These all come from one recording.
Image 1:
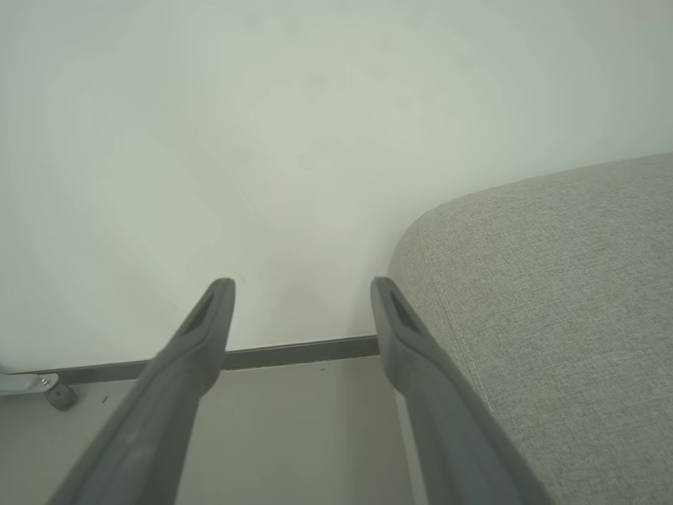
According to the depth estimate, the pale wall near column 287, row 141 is 16.5 inches from the camera.
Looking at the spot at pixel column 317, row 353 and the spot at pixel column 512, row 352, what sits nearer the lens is the spot at pixel column 512, row 352.
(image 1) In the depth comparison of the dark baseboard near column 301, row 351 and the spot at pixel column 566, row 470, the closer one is the spot at pixel column 566, row 470.
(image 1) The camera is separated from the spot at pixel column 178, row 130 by 16.4 inches.
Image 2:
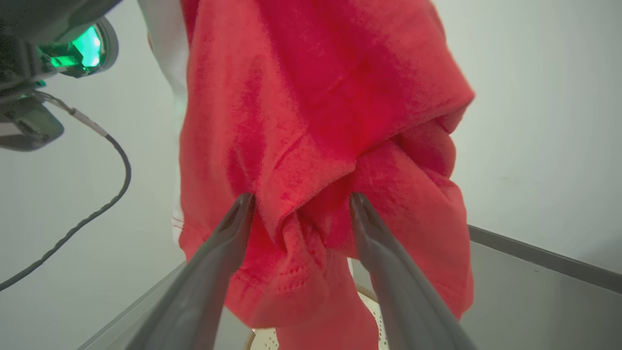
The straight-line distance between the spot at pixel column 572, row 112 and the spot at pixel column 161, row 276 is 40.8 inches.
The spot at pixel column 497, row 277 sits 21.1 inches from the camera.
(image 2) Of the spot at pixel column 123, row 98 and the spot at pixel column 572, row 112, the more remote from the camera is the spot at pixel column 123, row 98.
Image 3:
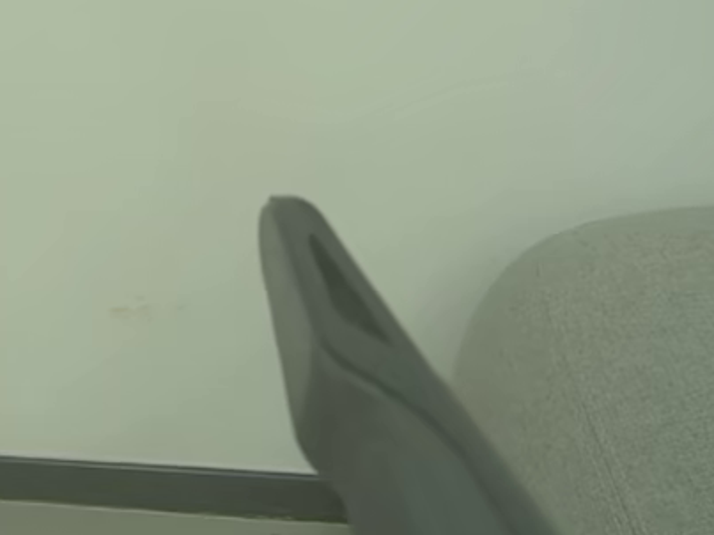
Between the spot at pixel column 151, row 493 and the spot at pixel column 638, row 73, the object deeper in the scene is the spot at pixel column 151, row 493.
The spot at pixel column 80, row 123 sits 23.3 inches from the camera.
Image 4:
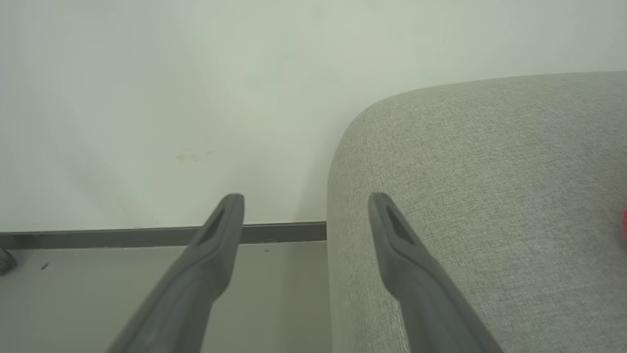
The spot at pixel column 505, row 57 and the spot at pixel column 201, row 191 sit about 19.3 inches from each other.
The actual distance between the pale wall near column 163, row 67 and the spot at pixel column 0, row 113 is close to 11.5 inches.
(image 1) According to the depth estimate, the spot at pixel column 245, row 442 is 21.1 inches from the camera.
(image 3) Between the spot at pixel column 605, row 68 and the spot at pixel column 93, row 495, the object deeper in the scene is the spot at pixel column 93, row 495.
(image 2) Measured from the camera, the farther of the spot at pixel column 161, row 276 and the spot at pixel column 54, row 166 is the spot at pixel column 161, row 276.
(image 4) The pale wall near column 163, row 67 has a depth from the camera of 16.6 inches.
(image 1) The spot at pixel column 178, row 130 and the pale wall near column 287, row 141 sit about 5.2 inches from each other.
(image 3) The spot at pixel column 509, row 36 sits 22.0 inches from the camera.
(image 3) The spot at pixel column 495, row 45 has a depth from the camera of 22.1 inches.
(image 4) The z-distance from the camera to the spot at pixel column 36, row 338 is 19.8 inches.
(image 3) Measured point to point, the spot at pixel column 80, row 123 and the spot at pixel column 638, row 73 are 14.1 inches apart.
